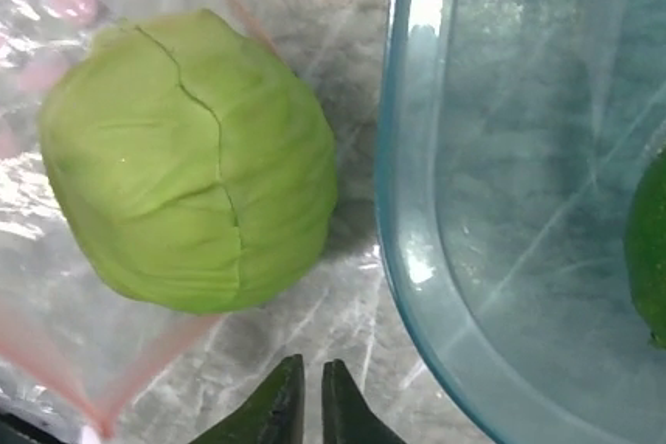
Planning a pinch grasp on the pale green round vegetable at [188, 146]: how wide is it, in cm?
8.6 centimeters.
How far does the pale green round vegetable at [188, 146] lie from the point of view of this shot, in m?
0.167 meters.
